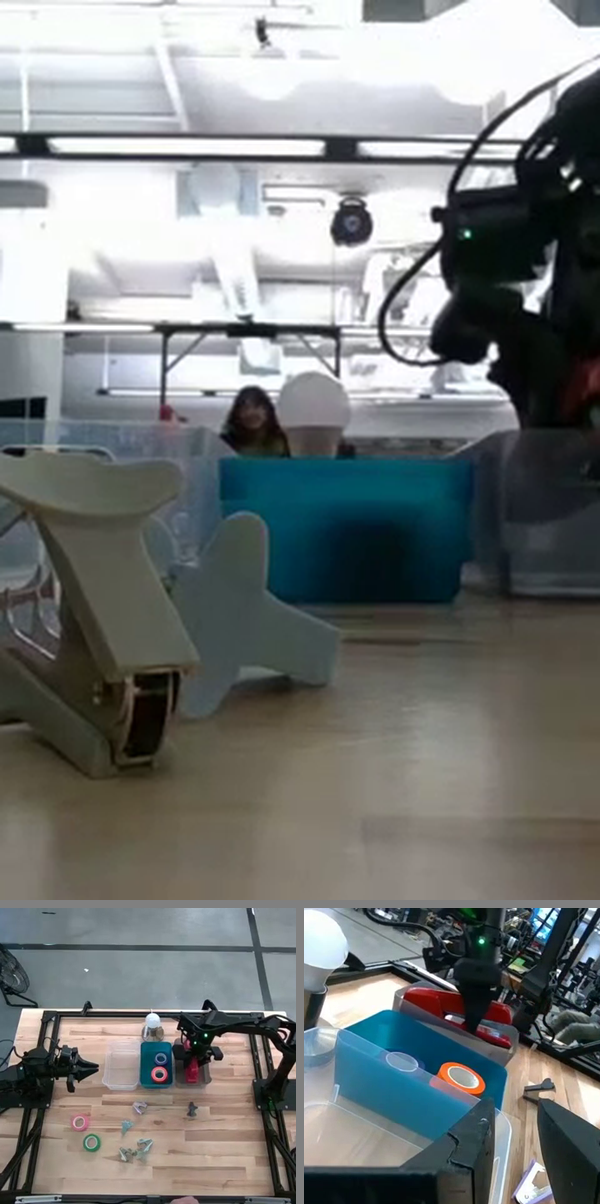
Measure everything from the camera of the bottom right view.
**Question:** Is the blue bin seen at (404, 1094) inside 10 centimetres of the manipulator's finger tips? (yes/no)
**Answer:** no

